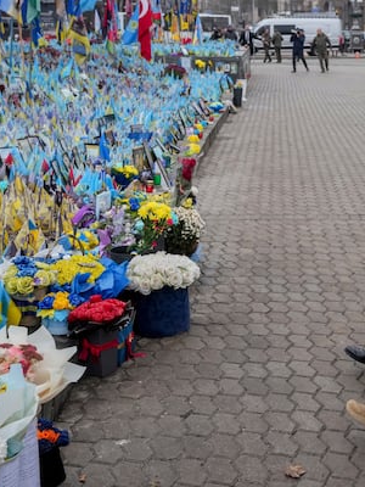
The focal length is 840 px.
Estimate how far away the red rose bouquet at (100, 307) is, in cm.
466.0
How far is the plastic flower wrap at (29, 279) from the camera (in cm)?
476.6
